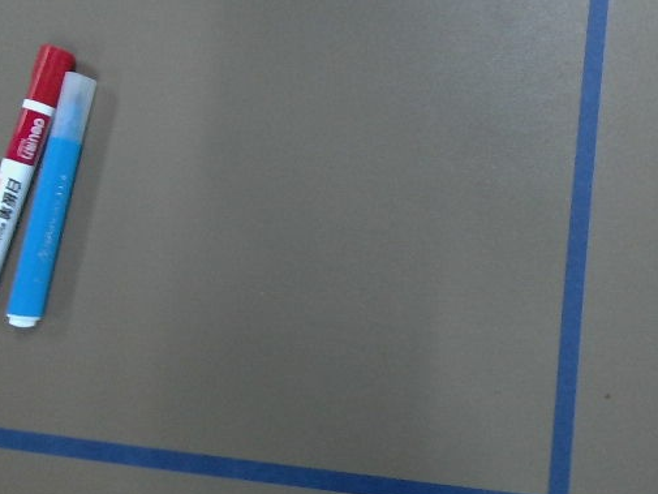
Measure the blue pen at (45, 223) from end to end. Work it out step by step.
True size ≈ 13.3 cm
Edge pixels: (22, 326), (80, 75)
Size in the image = sqrt((80 - 22)^2 + (326 - 75)^2) = 258 px
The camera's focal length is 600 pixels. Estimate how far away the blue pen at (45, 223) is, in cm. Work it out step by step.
Distance = focal length * true size / size in the image = 600 * 13.3 / 258 = 30.9 cm
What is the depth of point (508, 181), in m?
0.317
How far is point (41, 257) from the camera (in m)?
0.306
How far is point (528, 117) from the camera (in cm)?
32.0
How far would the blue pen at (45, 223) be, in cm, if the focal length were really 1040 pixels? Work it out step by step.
Distance = focal length * true size / size in the image = 1040 * 13.3 / 258 = 53.6 cm
